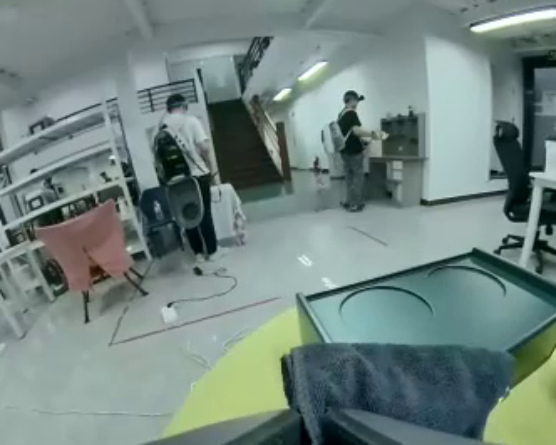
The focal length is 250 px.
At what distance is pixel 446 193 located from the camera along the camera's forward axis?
3441mm

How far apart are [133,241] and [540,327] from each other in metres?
3.739

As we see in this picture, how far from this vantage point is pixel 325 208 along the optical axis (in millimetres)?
3990

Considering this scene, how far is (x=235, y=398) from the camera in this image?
0.680 ft

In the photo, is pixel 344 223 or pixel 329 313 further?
pixel 344 223

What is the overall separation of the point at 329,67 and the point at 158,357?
5.789 m

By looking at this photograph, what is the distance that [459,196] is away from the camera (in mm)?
3524

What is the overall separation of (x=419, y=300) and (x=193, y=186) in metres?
2.309

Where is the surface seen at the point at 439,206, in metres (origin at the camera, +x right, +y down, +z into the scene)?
(2.320, -0.326, 3.342)

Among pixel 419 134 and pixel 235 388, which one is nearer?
pixel 235 388

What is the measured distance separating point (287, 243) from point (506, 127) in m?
2.326

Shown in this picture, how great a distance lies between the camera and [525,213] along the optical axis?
1.551 meters

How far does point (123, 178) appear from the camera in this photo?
108.63 inches

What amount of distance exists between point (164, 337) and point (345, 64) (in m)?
5.239

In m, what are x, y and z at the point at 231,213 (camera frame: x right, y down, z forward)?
(-0.497, -0.106, 2.810)

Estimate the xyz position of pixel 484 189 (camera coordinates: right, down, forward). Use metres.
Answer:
(3.457, -0.740, 3.628)

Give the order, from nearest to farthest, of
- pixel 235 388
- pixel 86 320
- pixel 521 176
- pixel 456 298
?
pixel 456 298 < pixel 235 388 < pixel 521 176 < pixel 86 320

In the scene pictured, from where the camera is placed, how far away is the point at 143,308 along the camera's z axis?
1894mm

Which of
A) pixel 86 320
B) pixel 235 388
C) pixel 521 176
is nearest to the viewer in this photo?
pixel 235 388

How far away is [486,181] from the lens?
11.842 feet

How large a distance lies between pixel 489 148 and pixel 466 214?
5.688 ft

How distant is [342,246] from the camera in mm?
2415

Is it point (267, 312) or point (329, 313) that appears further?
point (267, 312)
